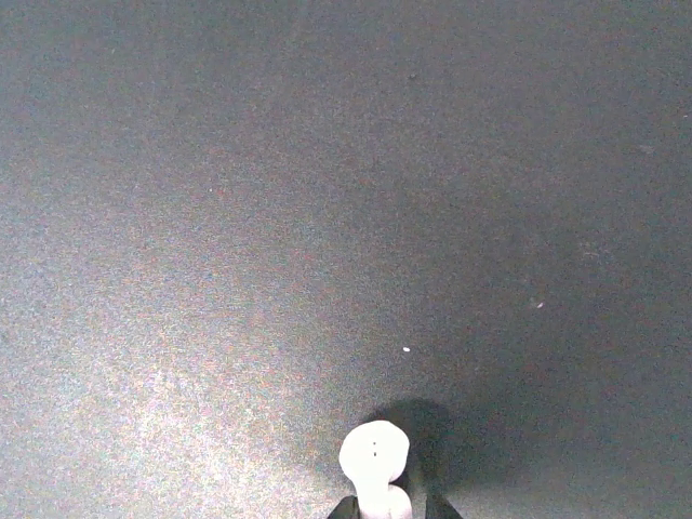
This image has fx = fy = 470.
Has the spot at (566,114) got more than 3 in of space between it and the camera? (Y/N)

Y.

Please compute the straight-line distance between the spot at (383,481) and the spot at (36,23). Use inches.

About 6 in.

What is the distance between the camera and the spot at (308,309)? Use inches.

About 5 in.

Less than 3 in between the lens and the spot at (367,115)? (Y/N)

N.

